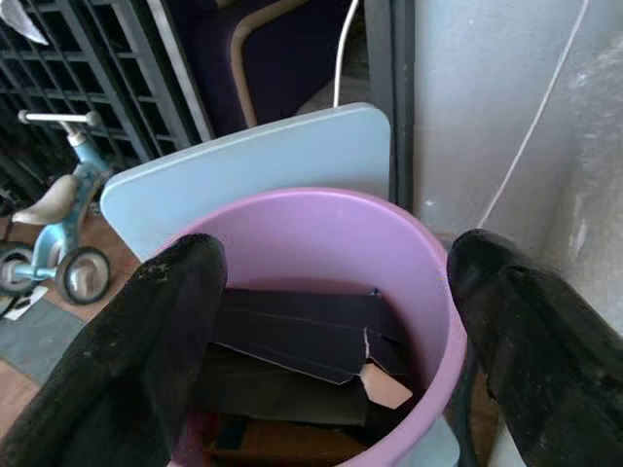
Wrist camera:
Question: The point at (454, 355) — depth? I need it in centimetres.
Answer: 26.1cm

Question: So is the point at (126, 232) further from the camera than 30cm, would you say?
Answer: yes

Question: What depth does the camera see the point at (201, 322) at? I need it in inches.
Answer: 3.2in

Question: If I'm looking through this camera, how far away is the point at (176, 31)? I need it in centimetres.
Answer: 105.0cm

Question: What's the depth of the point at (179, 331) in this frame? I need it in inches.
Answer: 2.7in

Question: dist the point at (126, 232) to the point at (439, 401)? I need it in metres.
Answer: 0.433m

